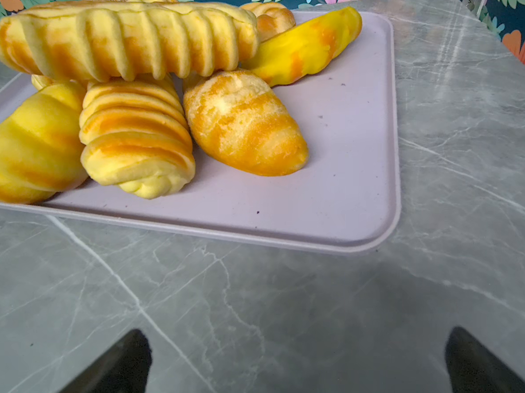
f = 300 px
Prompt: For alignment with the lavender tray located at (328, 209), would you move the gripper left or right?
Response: right

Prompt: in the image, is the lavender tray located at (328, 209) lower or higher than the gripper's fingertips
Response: higher

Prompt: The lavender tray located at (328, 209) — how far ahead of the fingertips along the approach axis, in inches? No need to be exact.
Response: 4

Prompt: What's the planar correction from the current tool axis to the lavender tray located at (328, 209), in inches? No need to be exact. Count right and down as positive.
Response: [1, 1]

